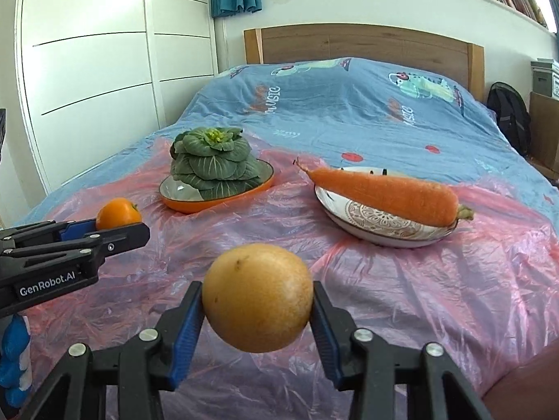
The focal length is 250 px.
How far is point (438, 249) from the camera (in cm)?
20.1
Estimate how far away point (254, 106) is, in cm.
92.1
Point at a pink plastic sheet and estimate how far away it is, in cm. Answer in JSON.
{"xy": [406, 299], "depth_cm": 15.4}
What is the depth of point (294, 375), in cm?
13.2
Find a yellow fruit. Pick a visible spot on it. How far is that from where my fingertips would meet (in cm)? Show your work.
Where the fingertips would meet: at (257, 290), depth: about 12.9 cm
Yellow fruit: at (257, 297), depth: about 9.1 cm
Ahead = object depth - fingertip depth = 9.1 - 12.9 = -3.8 cm
Right of the fingertips: about 0.0 cm
Down from the fingertips: about -0.8 cm
Total distance = sqrt(ahead^2 + right^2 + down^2) = sqrt((-3.8)^2 + 0.0^2 + (-0.8)^2) = 3.9 cm
